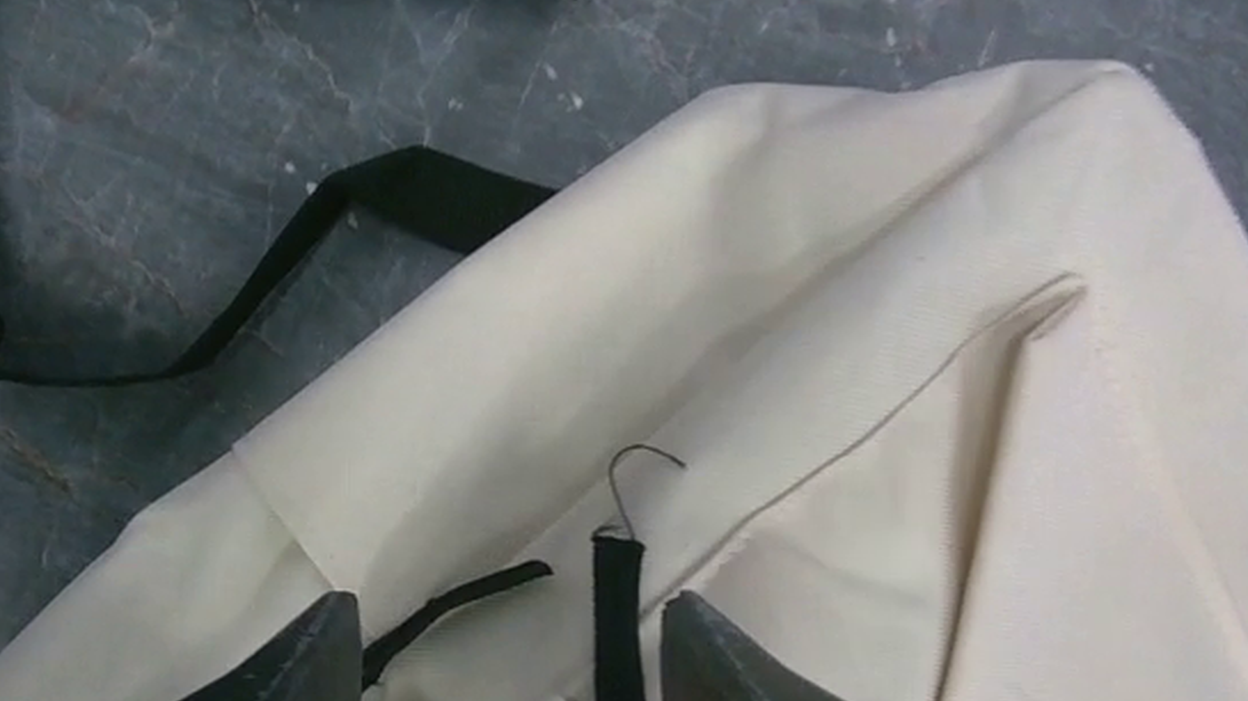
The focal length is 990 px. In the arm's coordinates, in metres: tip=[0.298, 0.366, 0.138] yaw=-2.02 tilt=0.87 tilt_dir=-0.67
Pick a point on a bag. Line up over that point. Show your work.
Bag: at (914, 305)
Spot straight below the gripper: (435, 561)
Offset right in the image ≈ 0.094 m
Offset up in the image ≈ 0.054 m
Image right, in the arm's axes = (cos(yaw), sin(yaw)) = (cos(-2.02), sin(-2.02)) = (-0.434, -0.901)
Image up, in the arm's axes = (-sin(yaw), cos(yaw)) = (0.901, -0.434)
Move = offset right * image right + offset up * image up = 0.094 * (-0.434, -0.901) + 0.054 * (0.901, -0.434) = (0.008, -0.108) m
Target = tip + move = (0.298, 0.366) + (0.008, -0.108) = (0.306, 0.258) m
Length of the move = sqrt(0.008^2 + (-0.108)^2) = 0.108 m
Lined up before moving (within 0.02 m)? 0.108 >= 0.02, so no
